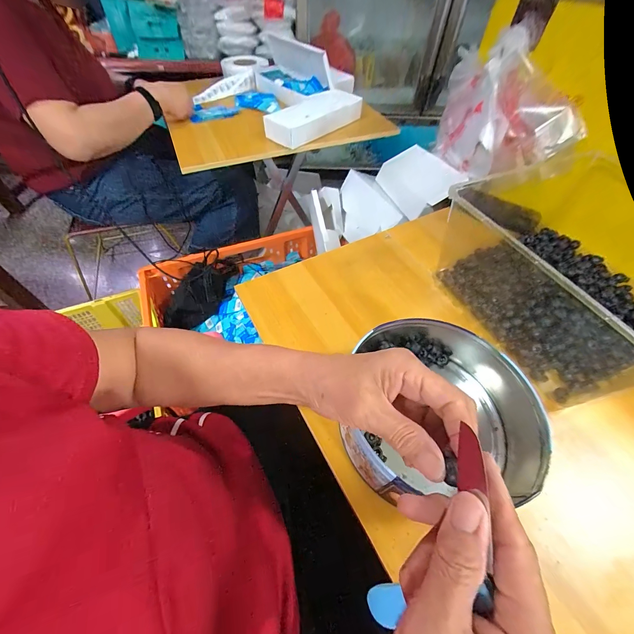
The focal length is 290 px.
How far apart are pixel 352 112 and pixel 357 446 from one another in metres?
0.862

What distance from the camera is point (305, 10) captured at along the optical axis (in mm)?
1149

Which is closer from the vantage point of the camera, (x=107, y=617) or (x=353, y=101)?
(x=107, y=617)

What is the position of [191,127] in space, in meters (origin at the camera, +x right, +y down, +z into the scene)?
(-0.345, -0.520, 0.807)

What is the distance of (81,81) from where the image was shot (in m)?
0.821

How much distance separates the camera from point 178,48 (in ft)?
4.349

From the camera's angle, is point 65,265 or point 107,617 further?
point 65,265

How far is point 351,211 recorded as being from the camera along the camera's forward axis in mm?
866

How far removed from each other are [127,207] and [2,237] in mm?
920

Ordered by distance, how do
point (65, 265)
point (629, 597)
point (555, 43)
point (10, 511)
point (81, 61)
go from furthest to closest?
point (65, 265), point (81, 61), point (555, 43), point (629, 597), point (10, 511)

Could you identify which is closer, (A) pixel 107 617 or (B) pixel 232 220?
(A) pixel 107 617

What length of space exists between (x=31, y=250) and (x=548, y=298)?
1714 mm

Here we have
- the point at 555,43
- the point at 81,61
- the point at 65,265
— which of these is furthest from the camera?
the point at 65,265

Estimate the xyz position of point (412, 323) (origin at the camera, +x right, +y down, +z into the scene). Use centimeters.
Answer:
(11.3, 0.7, 34.8)

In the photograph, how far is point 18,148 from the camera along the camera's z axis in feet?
2.216

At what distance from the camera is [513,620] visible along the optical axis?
13.3 centimetres

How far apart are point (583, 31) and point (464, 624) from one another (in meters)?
0.774

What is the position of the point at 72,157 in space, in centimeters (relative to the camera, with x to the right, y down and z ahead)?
(-56.9, -37.0, 68.3)

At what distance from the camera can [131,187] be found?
0.790 meters

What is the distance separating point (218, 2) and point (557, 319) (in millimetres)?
1612

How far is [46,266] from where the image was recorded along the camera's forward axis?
1217 millimetres

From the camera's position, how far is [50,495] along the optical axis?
176mm

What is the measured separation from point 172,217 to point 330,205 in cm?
47.8
